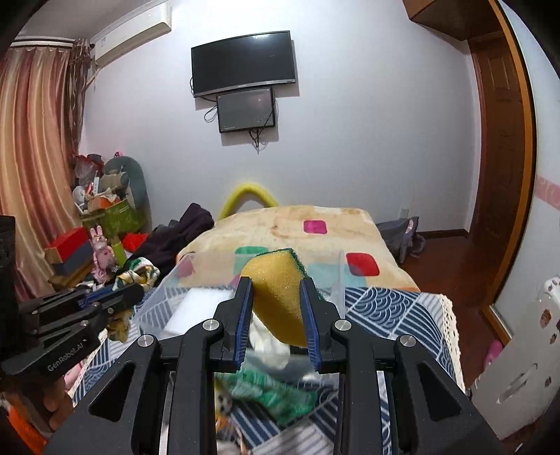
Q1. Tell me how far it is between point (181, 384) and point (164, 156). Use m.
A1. My estimate is 1.810m.

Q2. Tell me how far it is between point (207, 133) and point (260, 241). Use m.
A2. My estimate is 1.155m.

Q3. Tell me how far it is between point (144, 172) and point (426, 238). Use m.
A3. My estimate is 2.586m.

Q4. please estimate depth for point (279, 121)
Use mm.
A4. It's 1367mm away.

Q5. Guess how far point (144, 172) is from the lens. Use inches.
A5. It's about 61.2in away.

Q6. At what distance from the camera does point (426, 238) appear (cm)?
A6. Point (426, 238) sits about 165.8cm away.

